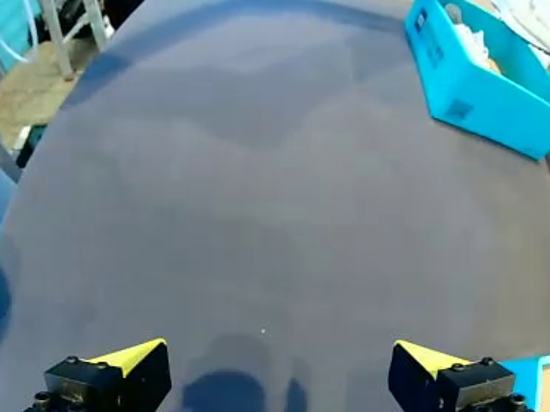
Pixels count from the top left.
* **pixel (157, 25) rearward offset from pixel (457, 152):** 8.7 centimeters
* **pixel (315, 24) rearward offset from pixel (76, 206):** 23.8 centimeters
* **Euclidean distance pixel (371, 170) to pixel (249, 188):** 17.2 centimeters
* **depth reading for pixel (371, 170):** 41.8 centimeters
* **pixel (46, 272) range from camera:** 30.7 centimeters
